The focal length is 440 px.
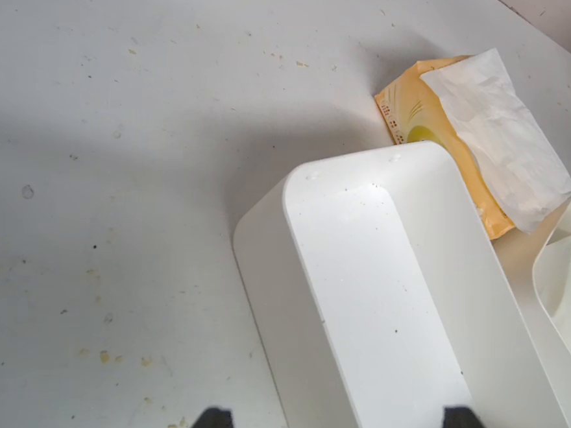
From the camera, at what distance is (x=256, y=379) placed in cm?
22.1

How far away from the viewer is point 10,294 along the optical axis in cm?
18.8

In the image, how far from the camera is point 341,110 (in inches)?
11.97

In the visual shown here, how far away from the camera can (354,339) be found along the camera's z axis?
249 mm

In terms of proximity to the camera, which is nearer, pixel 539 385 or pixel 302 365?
pixel 302 365

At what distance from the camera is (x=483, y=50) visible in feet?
1.417

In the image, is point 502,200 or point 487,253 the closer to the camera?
point 487,253

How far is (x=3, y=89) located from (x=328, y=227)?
6.74 inches

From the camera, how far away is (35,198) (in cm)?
20.2

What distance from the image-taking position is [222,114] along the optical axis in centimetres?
25.8

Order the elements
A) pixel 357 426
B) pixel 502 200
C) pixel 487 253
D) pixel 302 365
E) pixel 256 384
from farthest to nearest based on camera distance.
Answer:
pixel 502 200
pixel 487 253
pixel 256 384
pixel 302 365
pixel 357 426

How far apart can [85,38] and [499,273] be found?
25.3 centimetres

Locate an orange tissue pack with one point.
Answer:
(448,139)

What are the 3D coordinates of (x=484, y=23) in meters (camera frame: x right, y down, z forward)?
(0.224, -0.201, 0.453)

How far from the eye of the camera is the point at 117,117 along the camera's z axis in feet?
0.751

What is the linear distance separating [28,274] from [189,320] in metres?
0.066

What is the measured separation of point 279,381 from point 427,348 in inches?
4.10

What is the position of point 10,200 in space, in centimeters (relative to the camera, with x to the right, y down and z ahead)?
(-11.2, -0.6, 19.7)

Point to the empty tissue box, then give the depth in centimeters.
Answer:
(374, 301), 26.2 centimeters
